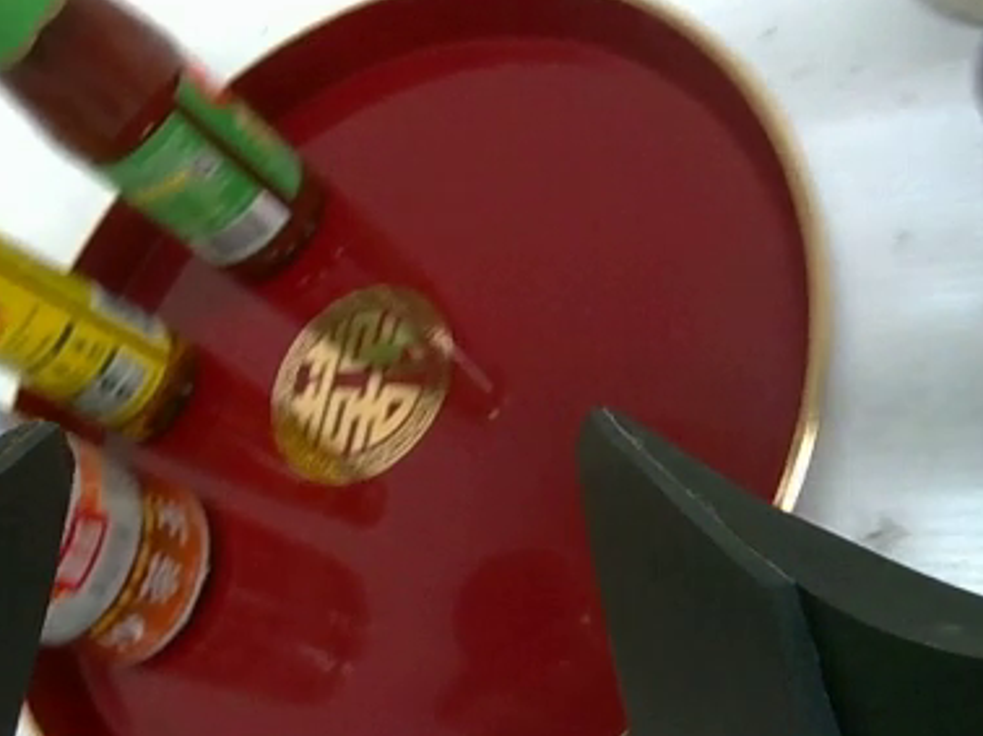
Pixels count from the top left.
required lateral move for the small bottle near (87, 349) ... Left
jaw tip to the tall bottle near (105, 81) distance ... 20.0 cm
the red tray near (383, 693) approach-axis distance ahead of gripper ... 2.0 cm
